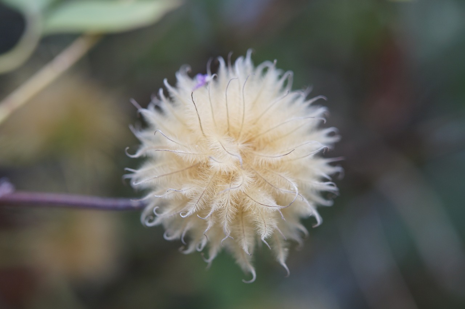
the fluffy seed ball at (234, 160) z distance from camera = 0.093 meters
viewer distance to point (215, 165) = 0.091 meters
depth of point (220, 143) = 0.093 meters
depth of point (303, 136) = 0.098 meters
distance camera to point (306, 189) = 0.099 meters
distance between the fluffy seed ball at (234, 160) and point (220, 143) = 0.004 meters
